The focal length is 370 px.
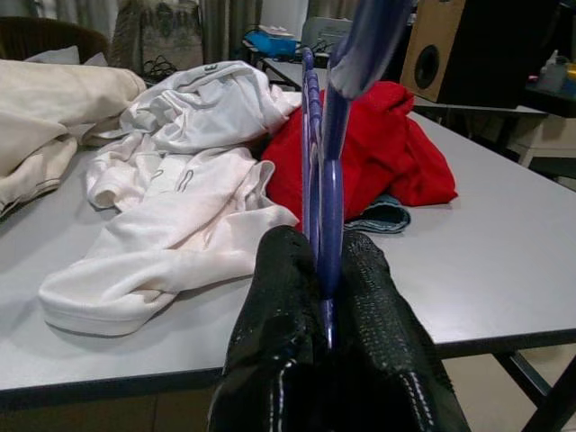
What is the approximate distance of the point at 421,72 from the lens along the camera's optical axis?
103.2 centimetres

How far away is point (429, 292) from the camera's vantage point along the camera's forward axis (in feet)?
0.919

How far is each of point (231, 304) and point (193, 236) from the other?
0.061m

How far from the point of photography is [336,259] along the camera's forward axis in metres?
0.070

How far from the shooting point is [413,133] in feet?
1.502

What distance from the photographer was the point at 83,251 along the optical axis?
10.76 inches

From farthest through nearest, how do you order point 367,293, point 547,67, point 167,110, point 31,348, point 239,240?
point 547,67, point 167,110, point 239,240, point 31,348, point 367,293

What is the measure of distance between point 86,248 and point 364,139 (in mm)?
255

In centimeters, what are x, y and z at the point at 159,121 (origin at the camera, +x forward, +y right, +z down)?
(43.5, -15.2, -11.2)

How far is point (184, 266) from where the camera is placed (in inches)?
8.87

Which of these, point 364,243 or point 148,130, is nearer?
point 364,243

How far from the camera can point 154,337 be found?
0.696 feet

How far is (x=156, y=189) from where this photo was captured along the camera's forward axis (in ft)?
1.094

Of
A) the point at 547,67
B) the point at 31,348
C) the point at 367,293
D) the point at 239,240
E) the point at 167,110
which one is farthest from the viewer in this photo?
the point at 547,67

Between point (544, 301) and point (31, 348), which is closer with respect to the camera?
point (31, 348)

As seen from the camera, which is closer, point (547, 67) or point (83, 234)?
point (83, 234)

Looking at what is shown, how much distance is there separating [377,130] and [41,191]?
0.322m

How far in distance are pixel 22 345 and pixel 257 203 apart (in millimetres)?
189

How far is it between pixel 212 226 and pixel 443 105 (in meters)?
0.853

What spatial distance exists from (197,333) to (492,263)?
10.32 inches

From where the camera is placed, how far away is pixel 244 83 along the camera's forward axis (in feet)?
1.248

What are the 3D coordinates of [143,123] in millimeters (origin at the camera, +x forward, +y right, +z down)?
(448, -176, -113)

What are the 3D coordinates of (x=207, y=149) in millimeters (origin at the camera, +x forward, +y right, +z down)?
(376, -82, -67)
